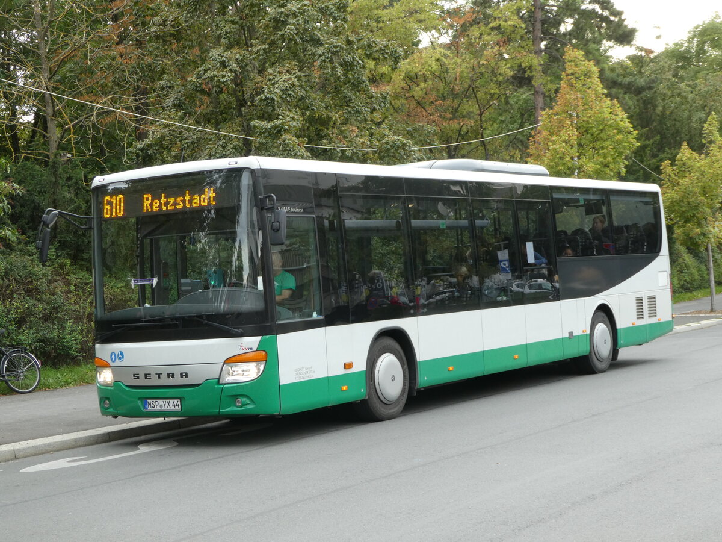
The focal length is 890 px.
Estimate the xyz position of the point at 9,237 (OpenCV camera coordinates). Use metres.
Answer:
(-6.58, -0.62, 16.61)

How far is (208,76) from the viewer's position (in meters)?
21.5

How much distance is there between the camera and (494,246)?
13.0 m

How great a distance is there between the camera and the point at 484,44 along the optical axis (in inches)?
1457

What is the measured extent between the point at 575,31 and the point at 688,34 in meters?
20.5

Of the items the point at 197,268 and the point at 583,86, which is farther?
the point at 583,86

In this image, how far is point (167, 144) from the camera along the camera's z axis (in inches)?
891

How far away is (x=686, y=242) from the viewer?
27.1m

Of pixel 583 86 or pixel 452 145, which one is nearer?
pixel 583 86

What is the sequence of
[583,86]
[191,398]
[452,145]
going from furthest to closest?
[452,145] → [583,86] → [191,398]

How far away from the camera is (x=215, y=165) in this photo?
9.48 metres

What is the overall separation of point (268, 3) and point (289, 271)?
47.1 ft

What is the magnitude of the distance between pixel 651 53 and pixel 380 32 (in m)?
16.1

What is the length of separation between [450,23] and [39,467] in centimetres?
3366

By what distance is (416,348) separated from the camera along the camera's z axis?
11297mm

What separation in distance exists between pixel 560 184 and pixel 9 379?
9.71 meters

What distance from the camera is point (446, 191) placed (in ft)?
40.1

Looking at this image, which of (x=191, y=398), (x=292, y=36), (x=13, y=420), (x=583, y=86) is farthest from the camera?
(x=583, y=86)

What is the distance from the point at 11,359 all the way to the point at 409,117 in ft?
81.0

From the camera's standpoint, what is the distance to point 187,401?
9320 mm

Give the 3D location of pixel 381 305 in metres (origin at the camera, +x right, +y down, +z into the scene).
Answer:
(0.25, 0.42, 10.84)

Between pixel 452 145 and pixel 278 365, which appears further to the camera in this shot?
pixel 452 145

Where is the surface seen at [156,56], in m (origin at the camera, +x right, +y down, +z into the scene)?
(-5.55, -5.80, 24.08)
